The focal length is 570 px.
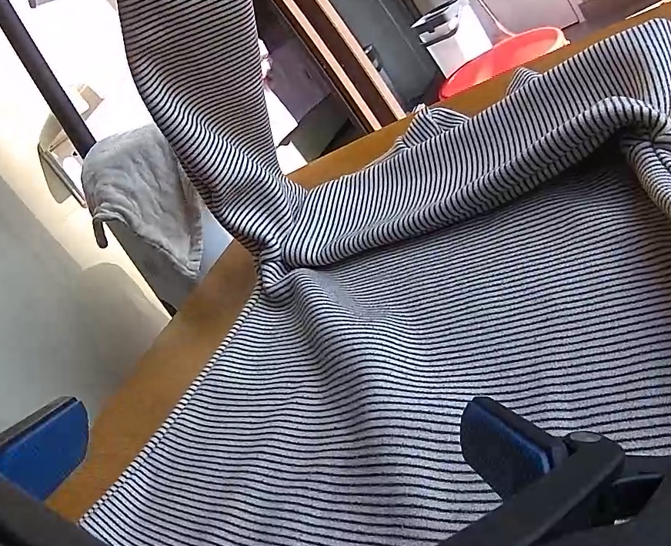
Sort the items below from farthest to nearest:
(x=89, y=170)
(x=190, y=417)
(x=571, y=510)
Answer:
(x=89, y=170) > (x=190, y=417) > (x=571, y=510)

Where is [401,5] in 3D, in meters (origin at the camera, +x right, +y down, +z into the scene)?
(0.315, -1.186, 2.366)

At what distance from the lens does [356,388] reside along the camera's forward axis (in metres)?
0.241

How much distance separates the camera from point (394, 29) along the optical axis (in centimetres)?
238.2

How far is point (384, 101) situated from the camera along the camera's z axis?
1824 millimetres

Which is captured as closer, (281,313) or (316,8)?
(281,313)

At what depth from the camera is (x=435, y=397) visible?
21.9 centimetres

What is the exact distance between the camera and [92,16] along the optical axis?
88.2 centimetres

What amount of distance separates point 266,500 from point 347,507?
0.143 feet

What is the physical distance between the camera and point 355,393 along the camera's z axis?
241 millimetres

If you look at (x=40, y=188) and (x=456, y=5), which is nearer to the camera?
(x=40, y=188)

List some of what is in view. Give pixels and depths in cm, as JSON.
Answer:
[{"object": "black-and-white fine-striped knit garment", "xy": [482, 298], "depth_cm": 25.5}]

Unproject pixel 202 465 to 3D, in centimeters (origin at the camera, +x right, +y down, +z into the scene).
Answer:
(-6.5, 9.7, 27.2)

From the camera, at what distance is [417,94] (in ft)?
8.020

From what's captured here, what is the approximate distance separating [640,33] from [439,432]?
24.3 cm

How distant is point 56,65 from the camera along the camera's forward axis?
0.805m

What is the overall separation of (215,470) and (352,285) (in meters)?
0.134

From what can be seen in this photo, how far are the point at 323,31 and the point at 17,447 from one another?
1.815 m
